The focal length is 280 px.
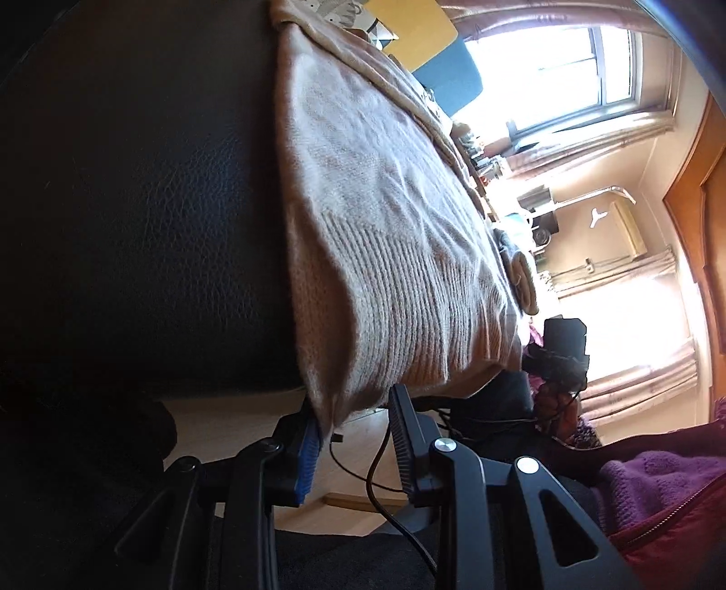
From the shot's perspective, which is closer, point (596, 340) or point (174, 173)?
point (174, 173)

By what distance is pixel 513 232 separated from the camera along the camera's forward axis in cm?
208.5

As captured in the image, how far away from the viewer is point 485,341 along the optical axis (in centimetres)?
22.2

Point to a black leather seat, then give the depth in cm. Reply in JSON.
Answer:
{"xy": [136, 204], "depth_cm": 5.6}

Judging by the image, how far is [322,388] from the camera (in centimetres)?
9.7

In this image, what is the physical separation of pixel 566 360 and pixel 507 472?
0.35m

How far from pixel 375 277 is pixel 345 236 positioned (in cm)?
2.2

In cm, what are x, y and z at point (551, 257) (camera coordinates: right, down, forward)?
(235.2, -73.1, 271.3)

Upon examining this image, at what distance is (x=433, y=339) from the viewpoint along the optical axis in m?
0.15

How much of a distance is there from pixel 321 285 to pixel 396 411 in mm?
54

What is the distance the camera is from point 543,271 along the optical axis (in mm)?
2789

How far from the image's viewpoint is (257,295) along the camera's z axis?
84 millimetres

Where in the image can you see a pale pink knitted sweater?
[386, 218]

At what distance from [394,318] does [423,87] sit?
124.9 centimetres

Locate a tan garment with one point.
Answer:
(363, 50)

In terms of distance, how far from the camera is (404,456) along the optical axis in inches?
3.20

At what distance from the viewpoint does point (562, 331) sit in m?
0.37

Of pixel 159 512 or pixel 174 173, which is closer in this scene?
pixel 159 512

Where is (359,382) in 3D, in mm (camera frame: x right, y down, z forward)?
(1, 26, 109)

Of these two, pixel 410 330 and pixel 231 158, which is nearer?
pixel 231 158
